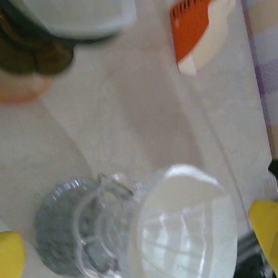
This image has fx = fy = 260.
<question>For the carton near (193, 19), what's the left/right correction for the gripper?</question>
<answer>8.1cm right.</answer>
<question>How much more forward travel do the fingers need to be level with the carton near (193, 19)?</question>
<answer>42.3cm.</answer>
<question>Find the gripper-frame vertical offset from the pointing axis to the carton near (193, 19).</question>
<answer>7.3cm up.</answer>
